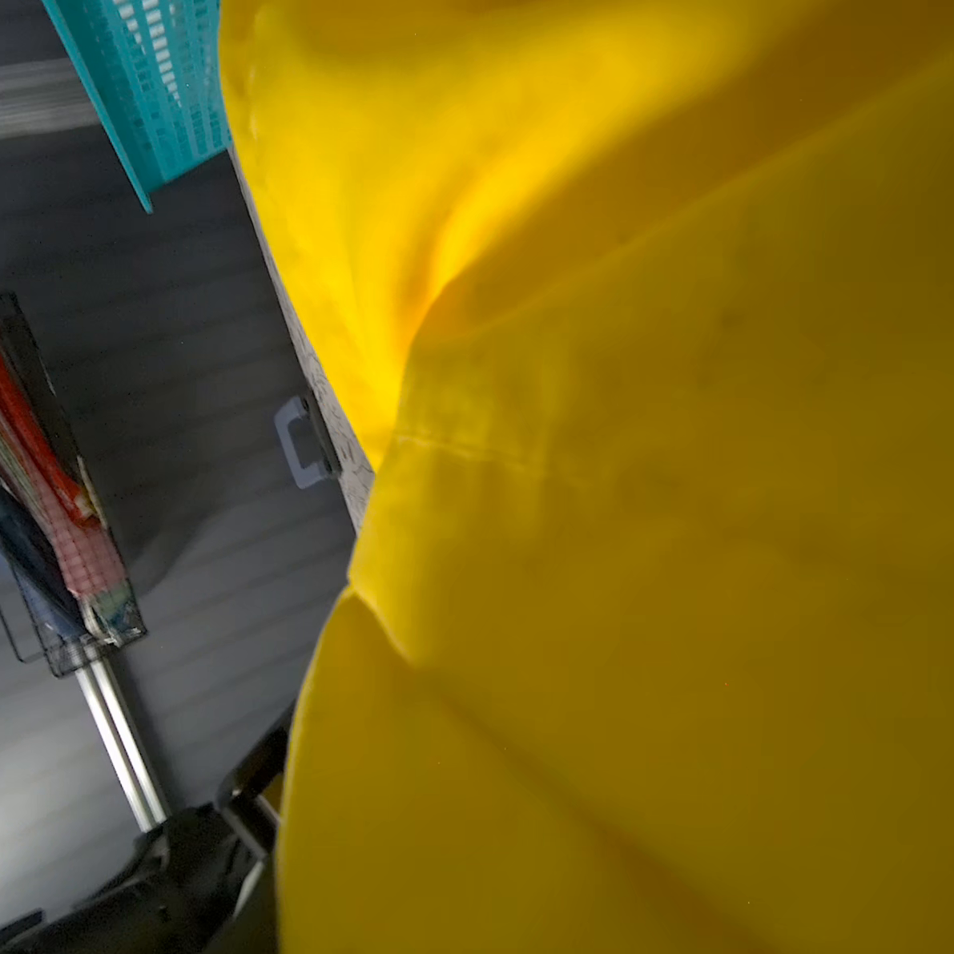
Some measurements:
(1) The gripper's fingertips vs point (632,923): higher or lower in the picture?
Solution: The gripper's fingertips are higher in the picture.
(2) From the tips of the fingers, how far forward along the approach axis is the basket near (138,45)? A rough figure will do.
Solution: 12 in or so.
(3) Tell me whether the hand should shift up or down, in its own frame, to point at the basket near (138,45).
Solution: Move up.
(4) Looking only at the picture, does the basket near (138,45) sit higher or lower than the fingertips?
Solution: The basket near (138,45) is higher in the picture.
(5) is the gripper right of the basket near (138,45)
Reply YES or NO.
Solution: YES
